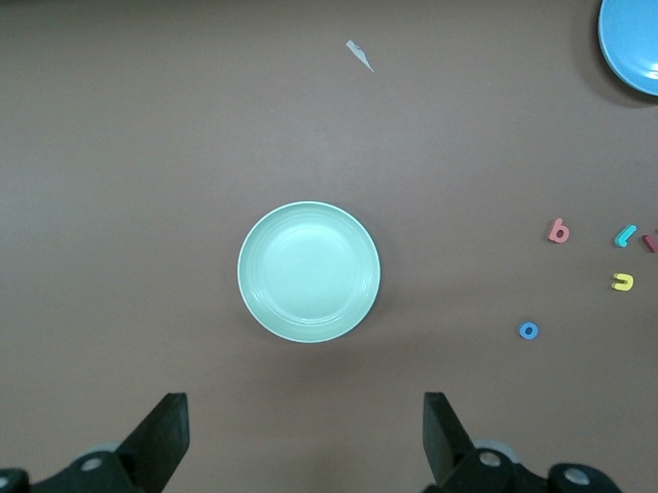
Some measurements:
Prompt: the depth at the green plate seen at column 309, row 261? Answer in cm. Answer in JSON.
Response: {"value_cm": 57.0}

